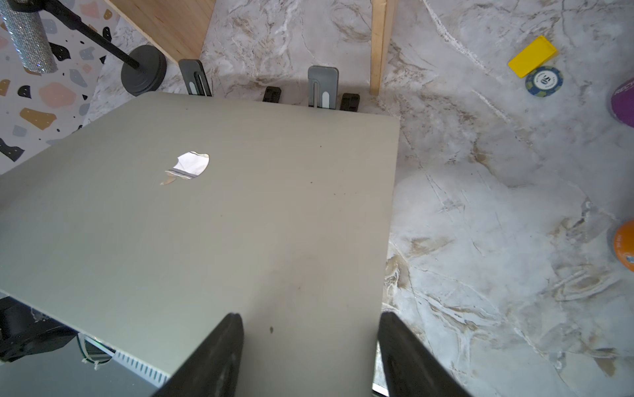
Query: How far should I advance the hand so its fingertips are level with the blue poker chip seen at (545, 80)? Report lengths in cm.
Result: 28.6
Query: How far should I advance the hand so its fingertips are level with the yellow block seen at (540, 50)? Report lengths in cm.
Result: 29.3
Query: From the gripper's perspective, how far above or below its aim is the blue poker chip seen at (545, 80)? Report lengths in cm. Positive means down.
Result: -8.5
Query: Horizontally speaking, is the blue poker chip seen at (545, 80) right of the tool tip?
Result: Yes
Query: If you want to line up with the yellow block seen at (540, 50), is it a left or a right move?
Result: right
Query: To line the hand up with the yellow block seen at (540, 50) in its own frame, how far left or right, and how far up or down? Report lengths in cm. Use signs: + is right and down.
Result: 30.7, -11.9
